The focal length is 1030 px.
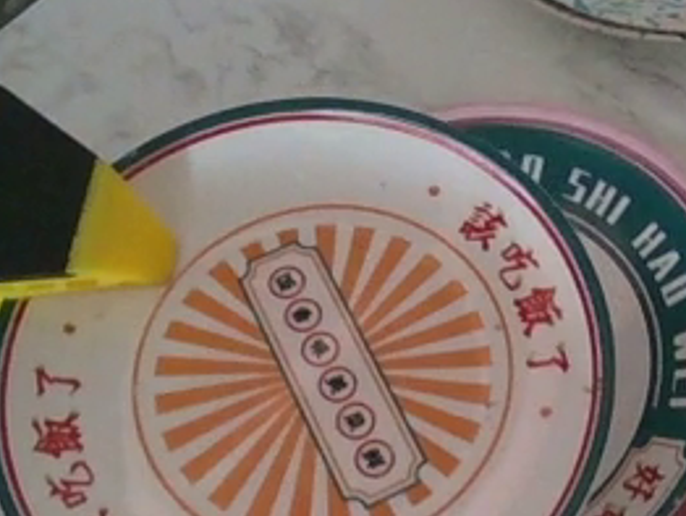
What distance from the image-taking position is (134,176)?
0.34m

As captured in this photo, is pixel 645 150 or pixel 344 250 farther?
pixel 645 150

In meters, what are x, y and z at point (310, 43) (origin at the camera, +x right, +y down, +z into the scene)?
(-0.014, -0.098, 0.497)

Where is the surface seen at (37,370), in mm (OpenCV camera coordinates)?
(-88, 33, 307)

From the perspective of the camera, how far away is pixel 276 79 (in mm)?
493

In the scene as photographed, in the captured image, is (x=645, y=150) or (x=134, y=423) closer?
(x=134, y=423)

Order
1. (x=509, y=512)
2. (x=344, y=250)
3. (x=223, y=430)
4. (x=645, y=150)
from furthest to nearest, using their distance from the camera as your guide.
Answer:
(x=645, y=150) > (x=344, y=250) > (x=223, y=430) > (x=509, y=512)

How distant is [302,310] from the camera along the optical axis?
1.041 ft

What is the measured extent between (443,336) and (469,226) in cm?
3.5

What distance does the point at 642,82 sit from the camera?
1.341 ft

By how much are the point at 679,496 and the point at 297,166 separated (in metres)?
0.15

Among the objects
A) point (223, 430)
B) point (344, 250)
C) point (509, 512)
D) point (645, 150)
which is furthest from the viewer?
point (645, 150)

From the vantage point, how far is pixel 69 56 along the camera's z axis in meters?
0.56

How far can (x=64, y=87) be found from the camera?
55.3 cm

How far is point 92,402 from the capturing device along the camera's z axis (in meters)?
0.31

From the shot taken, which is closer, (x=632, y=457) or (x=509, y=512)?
(x=509, y=512)

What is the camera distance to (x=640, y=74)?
1.349ft

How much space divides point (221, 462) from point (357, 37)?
25.1cm

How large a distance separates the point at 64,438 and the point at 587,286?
0.16 metres

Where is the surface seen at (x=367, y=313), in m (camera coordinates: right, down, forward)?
(0.008, 0.017, 0.314)

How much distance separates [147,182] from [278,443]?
0.314ft

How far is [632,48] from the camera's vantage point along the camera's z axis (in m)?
0.42
